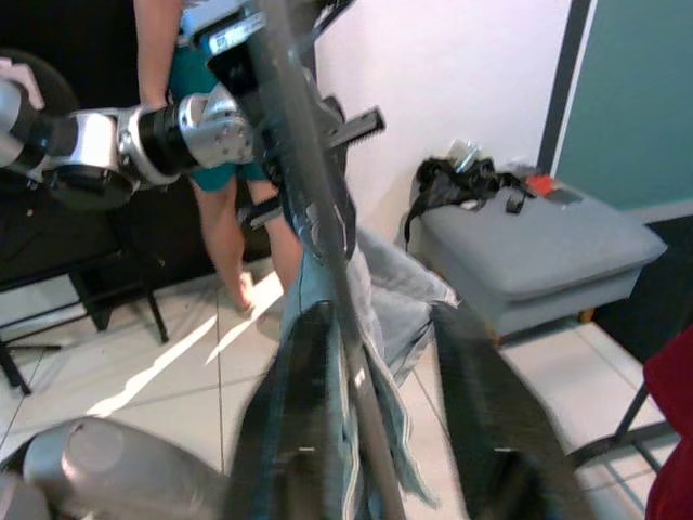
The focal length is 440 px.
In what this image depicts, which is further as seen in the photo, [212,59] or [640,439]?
[640,439]

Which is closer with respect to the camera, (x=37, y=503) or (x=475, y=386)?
(x=475, y=386)

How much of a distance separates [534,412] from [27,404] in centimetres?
144.4

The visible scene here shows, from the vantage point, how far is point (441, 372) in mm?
84

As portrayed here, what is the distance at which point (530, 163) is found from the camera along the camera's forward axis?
4.355ft

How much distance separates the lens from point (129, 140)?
35.4 cm

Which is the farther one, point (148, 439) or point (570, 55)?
point (570, 55)

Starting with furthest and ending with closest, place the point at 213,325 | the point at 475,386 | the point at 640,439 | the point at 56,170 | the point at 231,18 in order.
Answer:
1. the point at 213,325
2. the point at 640,439
3. the point at 56,170
4. the point at 231,18
5. the point at 475,386

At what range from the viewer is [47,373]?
125.0 cm

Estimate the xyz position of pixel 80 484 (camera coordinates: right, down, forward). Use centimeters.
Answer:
(-22.9, 19.9, 37.8)

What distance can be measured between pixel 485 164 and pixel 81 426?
1.089 meters

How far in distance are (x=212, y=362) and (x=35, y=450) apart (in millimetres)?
902

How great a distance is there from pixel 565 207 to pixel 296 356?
4.062 feet

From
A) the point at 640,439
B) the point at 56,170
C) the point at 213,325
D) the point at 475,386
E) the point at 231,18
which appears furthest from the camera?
the point at 213,325

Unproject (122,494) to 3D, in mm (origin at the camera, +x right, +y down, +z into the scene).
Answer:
(-207, 222, 405)

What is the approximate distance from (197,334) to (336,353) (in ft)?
4.498

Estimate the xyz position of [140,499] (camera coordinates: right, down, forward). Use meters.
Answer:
(-0.197, 0.235, 0.419)

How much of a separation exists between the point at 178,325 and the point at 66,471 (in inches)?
41.80

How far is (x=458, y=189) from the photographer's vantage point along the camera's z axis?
3.815 ft

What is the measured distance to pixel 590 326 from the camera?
1.283 meters

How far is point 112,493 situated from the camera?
39.8 cm

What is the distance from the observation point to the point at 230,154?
1.165 ft

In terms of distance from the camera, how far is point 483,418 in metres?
0.068
